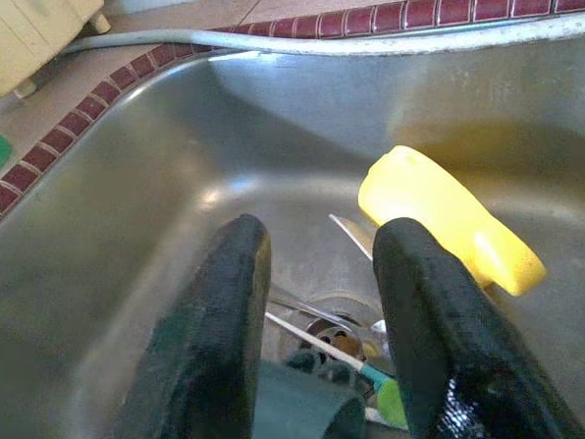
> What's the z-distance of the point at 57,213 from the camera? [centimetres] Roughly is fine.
roughly 28 cm
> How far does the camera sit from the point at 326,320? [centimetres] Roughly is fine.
roughly 30 cm
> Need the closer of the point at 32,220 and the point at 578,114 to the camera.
the point at 578,114
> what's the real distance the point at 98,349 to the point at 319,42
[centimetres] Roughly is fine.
roughly 28 cm
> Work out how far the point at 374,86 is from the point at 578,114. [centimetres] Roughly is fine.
roughly 11 cm
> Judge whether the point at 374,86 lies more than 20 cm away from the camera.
yes
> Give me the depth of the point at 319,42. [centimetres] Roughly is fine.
roughly 25 cm
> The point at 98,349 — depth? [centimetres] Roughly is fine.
roughly 32 cm
